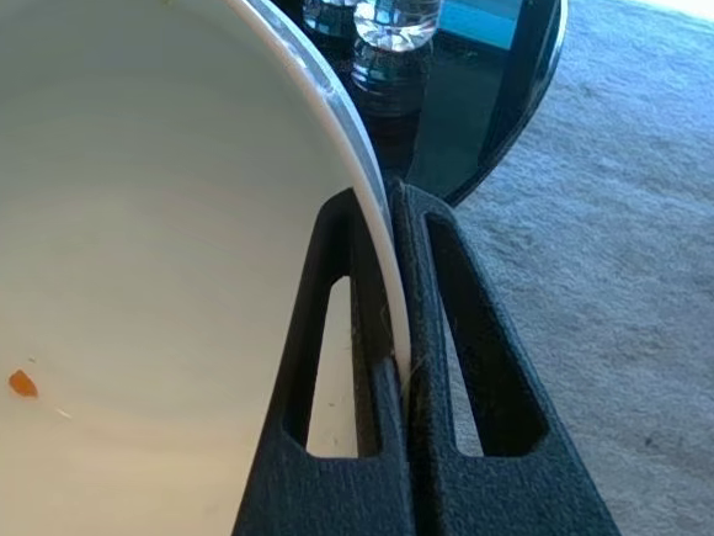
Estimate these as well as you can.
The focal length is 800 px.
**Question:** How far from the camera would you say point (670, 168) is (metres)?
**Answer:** In this image, the depth of point (670, 168) is roughly 1.178 meters.

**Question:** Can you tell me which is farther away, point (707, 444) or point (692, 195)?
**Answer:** Checking point (707, 444) against point (692, 195), the farther from the camera turns out to be point (692, 195).

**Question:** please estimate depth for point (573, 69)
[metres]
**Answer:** From where the picture was taken, point (573, 69) is about 1.318 meters away.

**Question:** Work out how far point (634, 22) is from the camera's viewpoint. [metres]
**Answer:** By my estimate, point (634, 22) is 1.420 meters from the camera.

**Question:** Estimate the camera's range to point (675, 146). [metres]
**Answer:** Looking through the camera, point (675, 146) is about 1.211 meters away.

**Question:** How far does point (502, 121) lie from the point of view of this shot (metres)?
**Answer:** From the viewpoint of this photo, point (502, 121) is 0.577 meters away.

